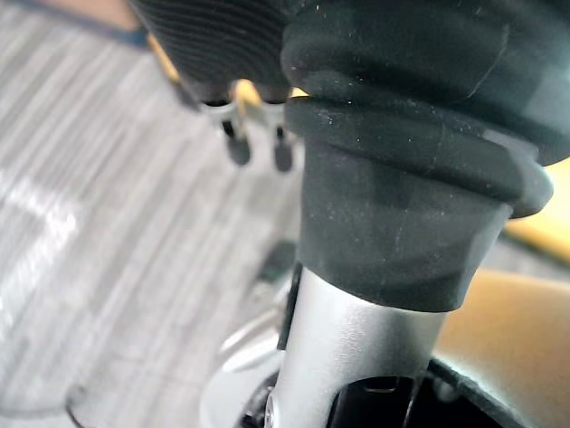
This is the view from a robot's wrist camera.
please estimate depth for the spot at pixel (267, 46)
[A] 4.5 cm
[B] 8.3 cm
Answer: [B] 8.3 cm
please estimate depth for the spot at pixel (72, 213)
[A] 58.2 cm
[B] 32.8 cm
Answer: [A] 58.2 cm
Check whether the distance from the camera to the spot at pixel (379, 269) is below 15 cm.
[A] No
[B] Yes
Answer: [B] Yes
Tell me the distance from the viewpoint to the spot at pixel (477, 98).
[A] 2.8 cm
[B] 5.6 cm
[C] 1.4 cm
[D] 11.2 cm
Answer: [B] 5.6 cm
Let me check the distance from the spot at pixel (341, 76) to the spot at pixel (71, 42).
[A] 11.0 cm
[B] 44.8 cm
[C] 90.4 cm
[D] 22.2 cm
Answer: [C] 90.4 cm
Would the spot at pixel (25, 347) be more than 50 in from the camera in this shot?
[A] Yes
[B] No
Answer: [B] No
